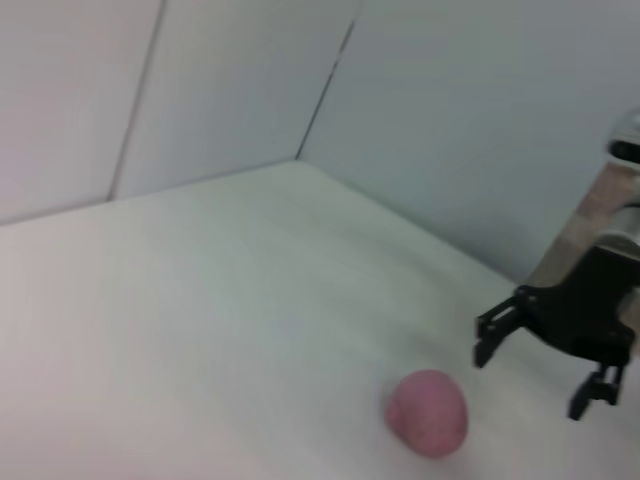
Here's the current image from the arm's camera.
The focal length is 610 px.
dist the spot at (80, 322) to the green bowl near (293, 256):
can't see any green bowl
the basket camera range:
not in the image
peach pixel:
(429, 412)
